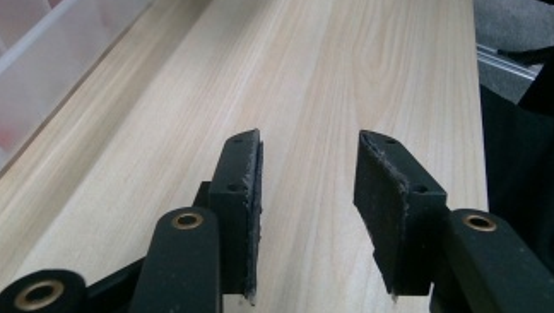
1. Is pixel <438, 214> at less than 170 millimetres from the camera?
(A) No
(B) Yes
B
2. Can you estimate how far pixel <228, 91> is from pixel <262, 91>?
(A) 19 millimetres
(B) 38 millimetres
A
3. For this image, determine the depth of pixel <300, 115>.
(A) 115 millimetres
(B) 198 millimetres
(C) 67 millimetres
B
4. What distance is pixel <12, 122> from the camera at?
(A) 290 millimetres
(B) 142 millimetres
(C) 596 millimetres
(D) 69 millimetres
B
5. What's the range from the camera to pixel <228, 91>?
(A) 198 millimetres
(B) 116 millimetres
A
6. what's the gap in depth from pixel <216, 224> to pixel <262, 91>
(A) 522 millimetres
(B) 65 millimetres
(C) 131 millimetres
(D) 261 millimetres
C
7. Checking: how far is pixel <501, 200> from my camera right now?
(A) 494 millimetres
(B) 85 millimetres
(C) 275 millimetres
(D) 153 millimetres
C
